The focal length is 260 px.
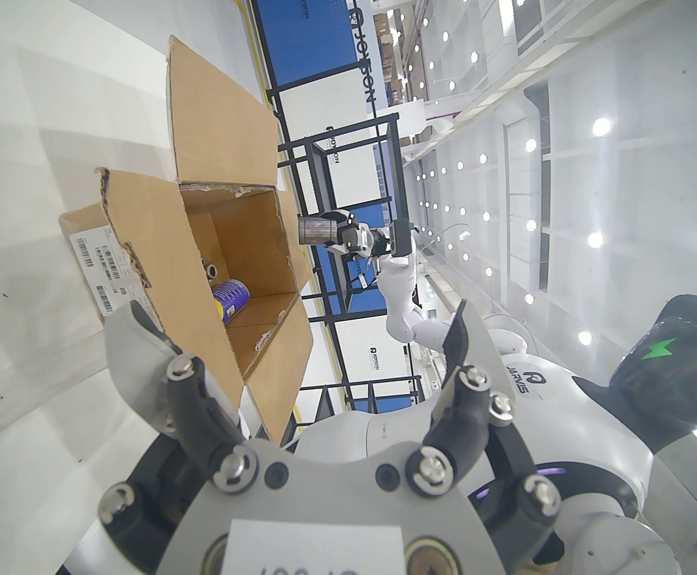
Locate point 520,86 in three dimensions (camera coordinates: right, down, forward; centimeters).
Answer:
(300.7, -330.1, 389.7)

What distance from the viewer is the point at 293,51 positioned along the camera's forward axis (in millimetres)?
2707

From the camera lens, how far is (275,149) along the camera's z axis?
473mm

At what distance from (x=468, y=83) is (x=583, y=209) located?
2.89 m

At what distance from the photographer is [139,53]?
0.40 metres

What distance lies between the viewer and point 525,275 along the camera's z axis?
4.68m

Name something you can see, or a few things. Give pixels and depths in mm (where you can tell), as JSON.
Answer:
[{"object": "hollow metal cylinder", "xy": [315, 231], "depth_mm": 508}, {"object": "open cardboard box", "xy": [163, 239]}, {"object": "blue spray can", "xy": [232, 296], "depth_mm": 470}]

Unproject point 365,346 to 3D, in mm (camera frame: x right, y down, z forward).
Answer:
(461, 780, 3761)

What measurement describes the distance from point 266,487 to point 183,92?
0.30 metres

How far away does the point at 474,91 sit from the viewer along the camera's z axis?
4.20 m

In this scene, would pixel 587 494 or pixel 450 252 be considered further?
pixel 450 252

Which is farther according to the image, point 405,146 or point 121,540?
point 405,146

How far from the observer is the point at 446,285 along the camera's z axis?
6130 millimetres

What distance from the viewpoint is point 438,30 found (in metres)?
4.37

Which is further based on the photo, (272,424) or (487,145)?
(487,145)

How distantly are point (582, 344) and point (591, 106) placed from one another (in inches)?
142.03

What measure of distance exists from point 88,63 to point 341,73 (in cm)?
321.9

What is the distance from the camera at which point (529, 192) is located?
4.29m
